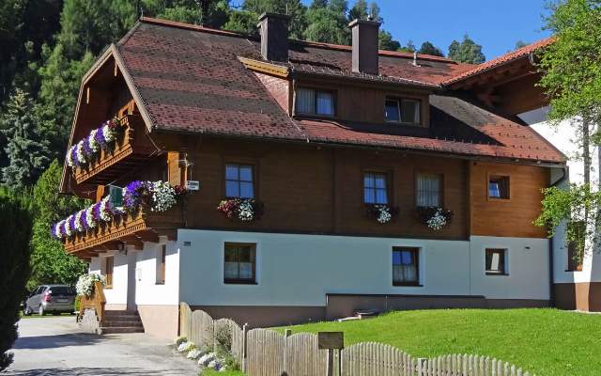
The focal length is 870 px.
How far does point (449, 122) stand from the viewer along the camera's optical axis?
30.0m

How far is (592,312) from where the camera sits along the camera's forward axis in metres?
26.4

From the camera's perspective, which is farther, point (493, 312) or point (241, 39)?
point (241, 39)

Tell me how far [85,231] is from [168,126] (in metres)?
9.80

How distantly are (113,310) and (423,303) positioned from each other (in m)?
10.2

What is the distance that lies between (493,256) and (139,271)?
1179cm

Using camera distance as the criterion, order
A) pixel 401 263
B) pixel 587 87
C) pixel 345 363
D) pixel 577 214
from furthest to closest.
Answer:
pixel 401 263
pixel 577 214
pixel 587 87
pixel 345 363

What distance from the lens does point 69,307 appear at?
41.8 meters

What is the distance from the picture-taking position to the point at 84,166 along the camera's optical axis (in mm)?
32250

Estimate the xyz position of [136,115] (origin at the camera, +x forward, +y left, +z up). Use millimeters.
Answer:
(26531, 5011, 2226)

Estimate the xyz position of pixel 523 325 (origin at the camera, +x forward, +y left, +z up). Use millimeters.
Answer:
(19906, -5118, -3157)

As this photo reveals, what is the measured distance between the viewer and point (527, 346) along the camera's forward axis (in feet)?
57.0

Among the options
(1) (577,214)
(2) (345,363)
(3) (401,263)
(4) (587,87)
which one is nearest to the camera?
(2) (345,363)

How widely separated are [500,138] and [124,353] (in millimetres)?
15176

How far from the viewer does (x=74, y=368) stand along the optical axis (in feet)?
58.4

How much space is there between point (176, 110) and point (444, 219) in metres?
9.26

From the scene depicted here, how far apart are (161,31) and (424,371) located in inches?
874

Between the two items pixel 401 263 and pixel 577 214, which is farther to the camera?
pixel 401 263

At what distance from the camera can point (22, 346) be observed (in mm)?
22594

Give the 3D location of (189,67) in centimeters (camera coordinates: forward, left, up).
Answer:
(2780, 357, 387)

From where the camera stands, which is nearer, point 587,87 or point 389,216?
point 587,87

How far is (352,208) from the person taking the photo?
26.8 meters

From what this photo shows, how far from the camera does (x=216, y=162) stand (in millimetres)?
25062
